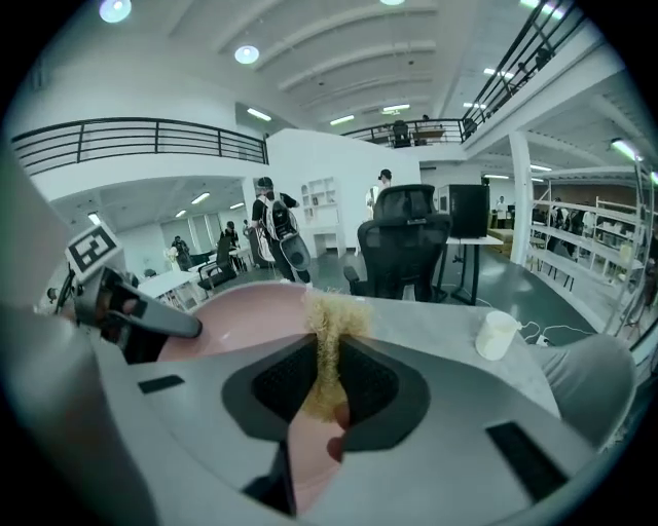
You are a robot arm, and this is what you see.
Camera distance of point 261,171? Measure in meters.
That's 3.678 m.
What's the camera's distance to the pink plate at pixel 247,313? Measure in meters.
Roughly 0.180 m from the viewpoint.
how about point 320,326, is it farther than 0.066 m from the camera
yes
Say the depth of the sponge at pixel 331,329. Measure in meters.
The sponge at pixel 331,329 sits about 0.101 m away.
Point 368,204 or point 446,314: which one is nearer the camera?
Should be point 446,314.
